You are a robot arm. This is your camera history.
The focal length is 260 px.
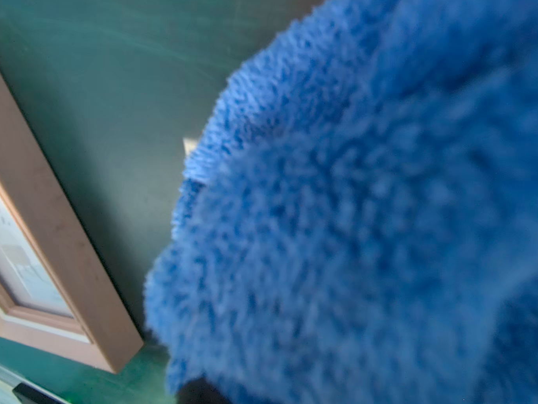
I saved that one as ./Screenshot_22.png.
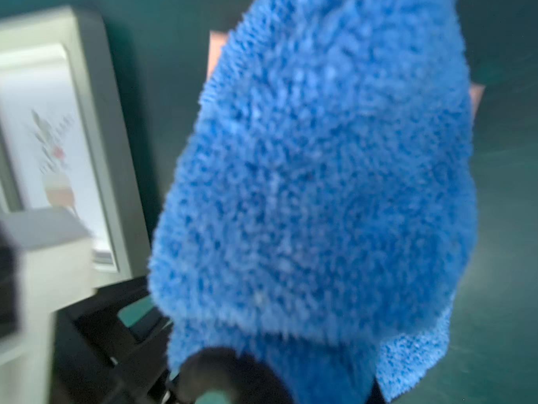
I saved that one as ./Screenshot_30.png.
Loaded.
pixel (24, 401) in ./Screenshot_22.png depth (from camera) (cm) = 38.9
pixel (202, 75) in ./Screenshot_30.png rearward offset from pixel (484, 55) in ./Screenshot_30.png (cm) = 6.0
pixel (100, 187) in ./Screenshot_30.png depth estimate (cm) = 21.3
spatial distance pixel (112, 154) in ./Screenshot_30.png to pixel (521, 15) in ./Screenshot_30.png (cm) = 26.4
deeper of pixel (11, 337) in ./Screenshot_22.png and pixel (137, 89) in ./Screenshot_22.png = pixel (11, 337) in ./Screenshot_22.png
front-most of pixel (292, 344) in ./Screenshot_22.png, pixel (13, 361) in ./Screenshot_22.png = pixel (292, 344) in ./Screenshot_22.png
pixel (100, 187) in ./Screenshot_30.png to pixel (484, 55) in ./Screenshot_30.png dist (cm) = 25.9
